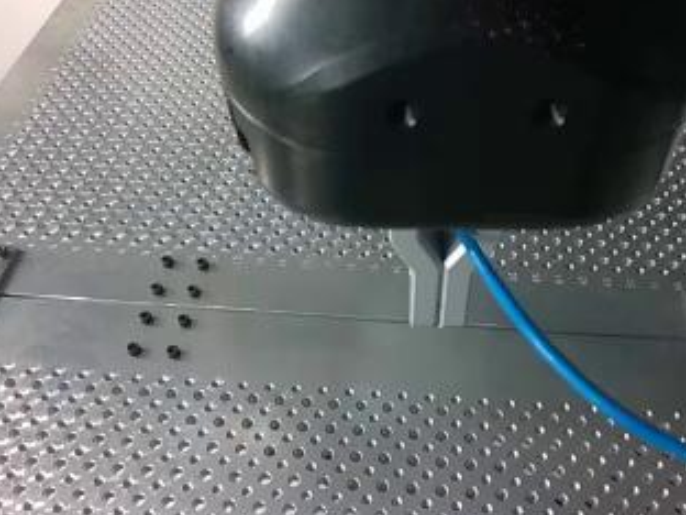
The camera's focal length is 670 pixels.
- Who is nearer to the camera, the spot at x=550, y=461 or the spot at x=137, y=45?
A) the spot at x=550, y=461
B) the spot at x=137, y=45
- A
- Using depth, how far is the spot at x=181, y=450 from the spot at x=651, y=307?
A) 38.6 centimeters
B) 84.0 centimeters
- A
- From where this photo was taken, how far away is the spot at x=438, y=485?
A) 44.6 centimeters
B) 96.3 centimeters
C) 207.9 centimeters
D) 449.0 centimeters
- A
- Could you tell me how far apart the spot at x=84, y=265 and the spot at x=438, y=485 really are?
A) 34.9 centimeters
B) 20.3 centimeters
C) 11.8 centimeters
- A
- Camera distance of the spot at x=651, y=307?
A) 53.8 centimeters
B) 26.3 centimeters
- A
